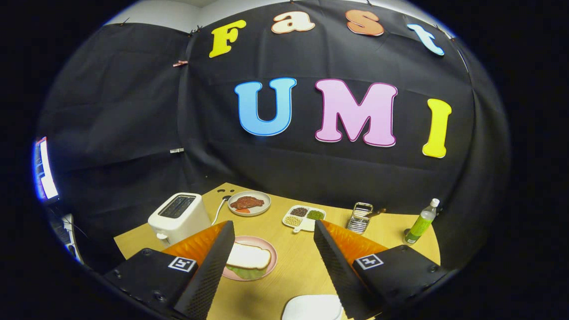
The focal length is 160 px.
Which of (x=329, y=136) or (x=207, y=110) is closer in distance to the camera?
(x=329, y=136)

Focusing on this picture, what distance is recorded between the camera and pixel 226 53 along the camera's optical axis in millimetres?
751

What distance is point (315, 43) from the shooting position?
56.3cm

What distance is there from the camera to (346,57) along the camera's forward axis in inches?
21.28

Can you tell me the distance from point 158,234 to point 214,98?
0.88 meters

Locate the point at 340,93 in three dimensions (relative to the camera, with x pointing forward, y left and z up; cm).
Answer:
(60.7, -23.8, 32.0)

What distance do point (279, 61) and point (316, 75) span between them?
0.688 feet

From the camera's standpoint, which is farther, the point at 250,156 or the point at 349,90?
the point at 250,156

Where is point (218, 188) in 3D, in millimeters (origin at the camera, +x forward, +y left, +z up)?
(901, 392, -198)

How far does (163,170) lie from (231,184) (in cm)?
50.5

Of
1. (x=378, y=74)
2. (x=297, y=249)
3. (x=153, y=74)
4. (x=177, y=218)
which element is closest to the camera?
(x=177, y=218)

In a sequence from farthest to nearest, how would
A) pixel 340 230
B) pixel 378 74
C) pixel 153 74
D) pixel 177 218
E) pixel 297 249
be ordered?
1. pixel 153 74
2. pixel 378 74
3. pixel 297 249
4. pixel 177 218
5. pixel 340 230

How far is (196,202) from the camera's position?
45.9 centimetres

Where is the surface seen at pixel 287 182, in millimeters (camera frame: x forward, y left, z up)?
(835, -19, -133)

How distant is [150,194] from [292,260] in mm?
974

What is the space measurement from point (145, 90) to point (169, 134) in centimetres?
41.5

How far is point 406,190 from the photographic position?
59.9 centimetres

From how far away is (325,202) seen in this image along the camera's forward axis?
2.553 feet

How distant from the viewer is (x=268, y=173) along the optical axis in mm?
870

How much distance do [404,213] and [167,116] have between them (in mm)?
1585

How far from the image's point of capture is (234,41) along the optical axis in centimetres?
70.7

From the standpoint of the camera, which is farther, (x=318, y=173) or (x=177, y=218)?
(x=318, y=173)

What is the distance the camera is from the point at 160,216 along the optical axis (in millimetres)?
345
